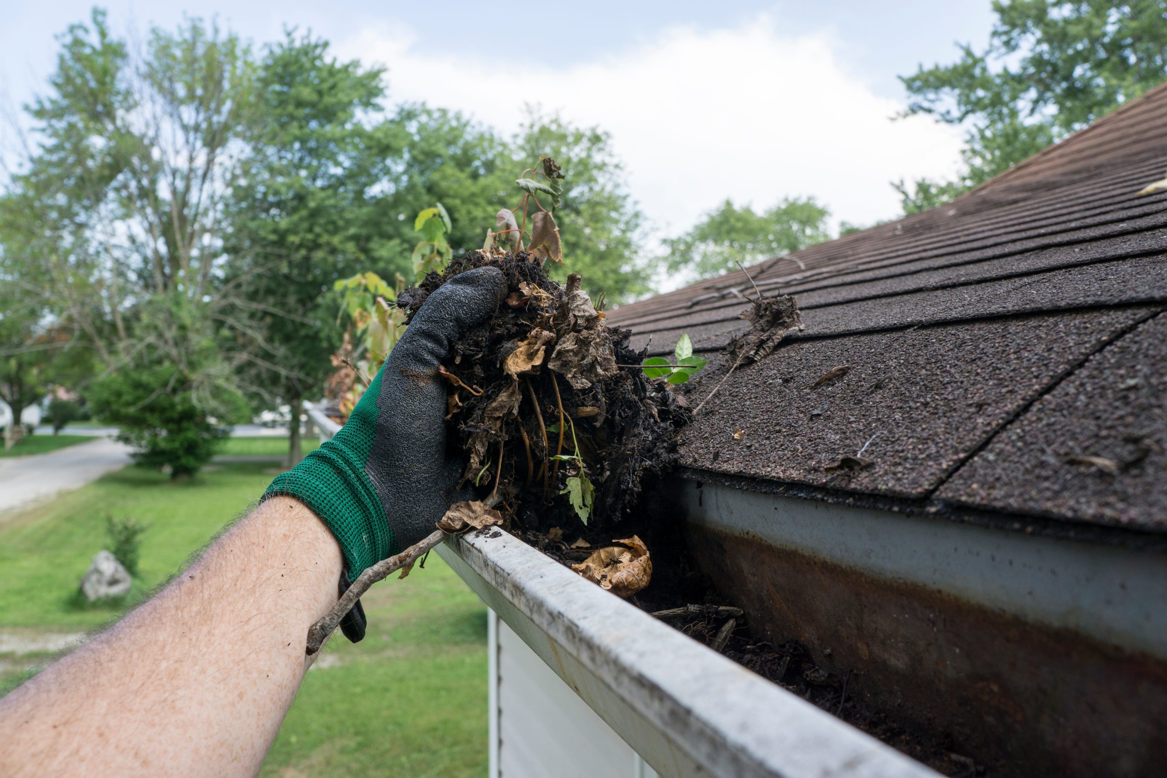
The distance between the camera and the green and black work glove comes out to 17 inches.
The glove cuff appears at a camera distance of 17 inches.
